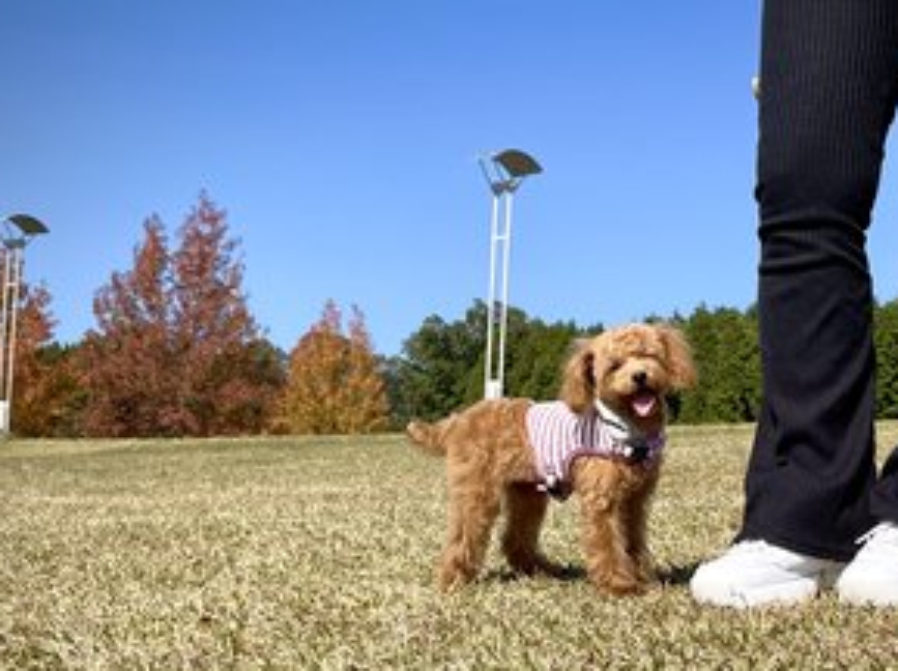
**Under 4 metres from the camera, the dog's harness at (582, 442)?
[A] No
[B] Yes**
B

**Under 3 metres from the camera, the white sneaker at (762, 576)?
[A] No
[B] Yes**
B

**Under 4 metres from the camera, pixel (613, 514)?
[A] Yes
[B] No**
A

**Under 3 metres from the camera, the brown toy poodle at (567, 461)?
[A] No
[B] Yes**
B

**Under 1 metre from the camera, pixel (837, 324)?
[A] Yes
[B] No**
B

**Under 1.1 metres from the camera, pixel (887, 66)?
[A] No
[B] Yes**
A

